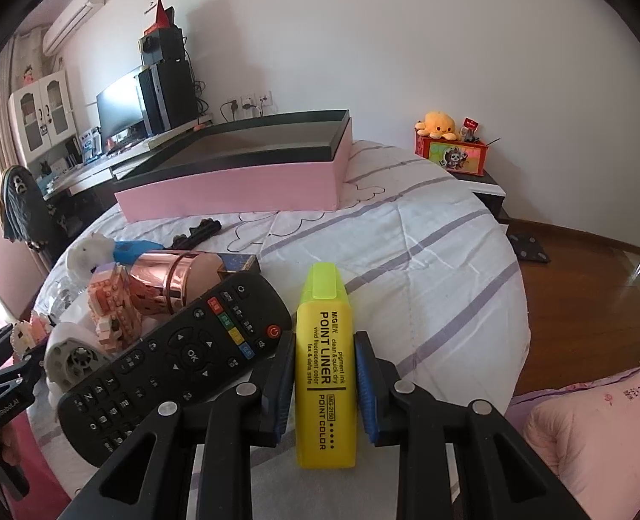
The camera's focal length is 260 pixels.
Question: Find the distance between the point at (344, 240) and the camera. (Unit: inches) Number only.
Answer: 7.6

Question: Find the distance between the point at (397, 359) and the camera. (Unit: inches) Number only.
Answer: 4.5

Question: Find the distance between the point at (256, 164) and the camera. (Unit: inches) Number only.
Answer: 8.5

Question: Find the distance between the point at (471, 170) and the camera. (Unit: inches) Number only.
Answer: 40.7

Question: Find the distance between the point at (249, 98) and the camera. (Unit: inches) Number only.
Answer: 46.1

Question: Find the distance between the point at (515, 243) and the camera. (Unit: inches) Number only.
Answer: 48.1

